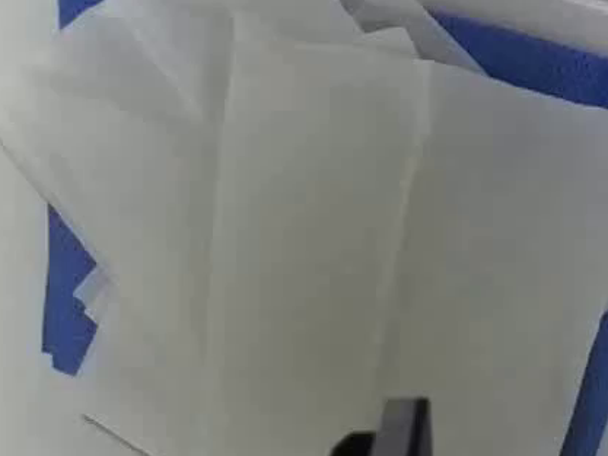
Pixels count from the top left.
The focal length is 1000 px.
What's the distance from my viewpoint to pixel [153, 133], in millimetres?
~412mm.
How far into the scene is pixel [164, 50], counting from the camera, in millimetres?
~402mm.
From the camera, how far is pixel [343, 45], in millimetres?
~383mm.
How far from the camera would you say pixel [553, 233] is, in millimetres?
~363mm.
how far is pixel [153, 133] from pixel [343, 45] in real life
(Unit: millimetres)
~84mm.
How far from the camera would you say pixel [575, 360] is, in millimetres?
~381mm.
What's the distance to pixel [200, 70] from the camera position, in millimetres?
~399mm.
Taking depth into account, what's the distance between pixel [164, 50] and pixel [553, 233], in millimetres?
~163mm.
